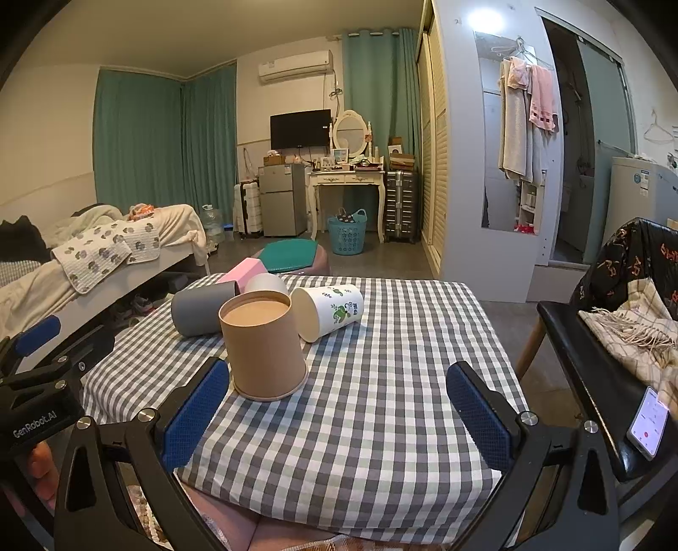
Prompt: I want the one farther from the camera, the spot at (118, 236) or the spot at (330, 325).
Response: the spot at (118, 236)

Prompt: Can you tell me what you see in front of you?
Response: A lived-in bedroom seen past black gripper jaws with blue pads, with several cup-like containers on a checkered cloth in front, a bed on the left, a dressing table at the back and a black chair on the right.

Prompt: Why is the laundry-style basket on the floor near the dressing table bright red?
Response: It isn't red; it's blue.

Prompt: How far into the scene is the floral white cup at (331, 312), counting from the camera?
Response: 0.32 m

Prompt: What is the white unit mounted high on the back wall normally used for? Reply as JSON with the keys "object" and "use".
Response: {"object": "air conditioner", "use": "cooling or heating the air in a room"}

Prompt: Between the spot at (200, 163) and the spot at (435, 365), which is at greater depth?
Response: the spot at (200, 163)

